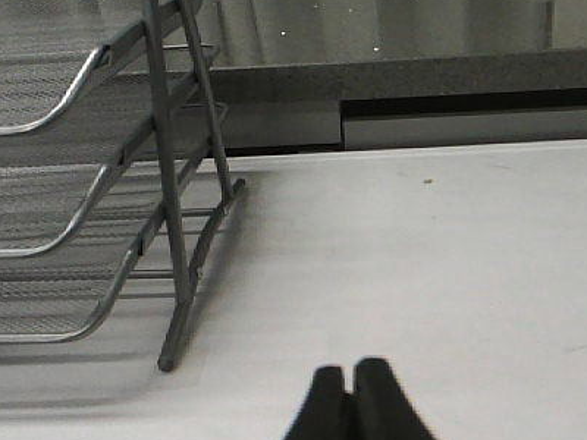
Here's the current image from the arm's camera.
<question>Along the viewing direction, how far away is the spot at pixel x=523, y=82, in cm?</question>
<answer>~69.8 centimetres</answer>
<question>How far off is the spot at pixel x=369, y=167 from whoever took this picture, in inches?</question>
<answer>~27.6 inches</answer>
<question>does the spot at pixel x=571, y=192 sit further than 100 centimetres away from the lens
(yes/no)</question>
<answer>no</answer>
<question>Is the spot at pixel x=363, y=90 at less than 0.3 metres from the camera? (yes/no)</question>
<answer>no</answer>
